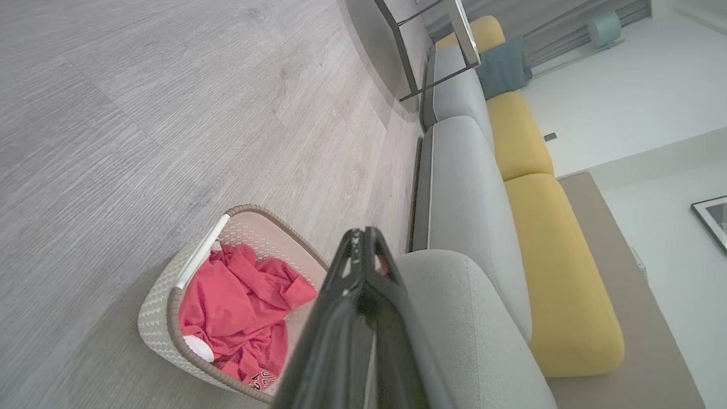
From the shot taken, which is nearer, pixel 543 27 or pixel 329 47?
pixel 329 47

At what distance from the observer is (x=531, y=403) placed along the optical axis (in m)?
0.660

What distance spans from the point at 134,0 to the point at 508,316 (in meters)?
1.091

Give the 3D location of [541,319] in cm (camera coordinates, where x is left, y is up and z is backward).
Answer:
(-82.9, -53.9, -140.5)

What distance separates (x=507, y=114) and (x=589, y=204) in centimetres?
99.3

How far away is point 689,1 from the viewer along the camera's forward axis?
279.4cm

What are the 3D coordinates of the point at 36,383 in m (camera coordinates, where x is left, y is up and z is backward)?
(0.360, -0.198, -0.323)

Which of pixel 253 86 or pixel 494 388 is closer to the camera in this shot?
pixel 494 388

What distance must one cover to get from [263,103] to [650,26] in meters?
4.323

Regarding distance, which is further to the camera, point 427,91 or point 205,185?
point 427,91

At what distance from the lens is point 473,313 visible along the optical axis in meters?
0.633

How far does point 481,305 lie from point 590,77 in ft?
11.118

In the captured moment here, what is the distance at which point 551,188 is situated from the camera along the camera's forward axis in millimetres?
1862

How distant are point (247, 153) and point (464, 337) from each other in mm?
595

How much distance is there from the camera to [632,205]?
2.157 m

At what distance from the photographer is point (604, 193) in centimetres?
233.8

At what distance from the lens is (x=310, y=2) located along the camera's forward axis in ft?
3.750

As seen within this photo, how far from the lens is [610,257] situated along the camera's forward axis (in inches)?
68.23

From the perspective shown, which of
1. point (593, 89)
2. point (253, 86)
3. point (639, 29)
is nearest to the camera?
point (253, 86)

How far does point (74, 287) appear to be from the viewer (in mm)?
378

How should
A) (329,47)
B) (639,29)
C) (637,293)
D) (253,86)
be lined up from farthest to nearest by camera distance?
(639,29), (637,293), (329,47), (253,86)

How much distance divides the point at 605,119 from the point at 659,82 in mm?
581

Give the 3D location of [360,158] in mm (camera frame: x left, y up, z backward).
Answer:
(13, 172, -1121)
